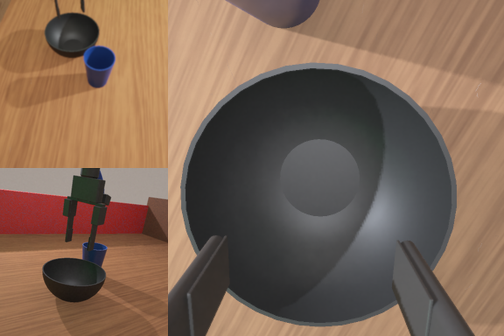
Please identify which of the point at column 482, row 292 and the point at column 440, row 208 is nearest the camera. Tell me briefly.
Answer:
That's the point at column 440, row 208.
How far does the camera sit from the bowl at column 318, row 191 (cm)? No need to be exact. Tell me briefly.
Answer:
25cm.
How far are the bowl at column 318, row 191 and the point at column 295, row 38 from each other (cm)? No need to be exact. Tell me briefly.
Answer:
Around 12cm.
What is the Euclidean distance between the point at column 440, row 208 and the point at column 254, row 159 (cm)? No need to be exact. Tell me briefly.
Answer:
About 14cm, straight-line.
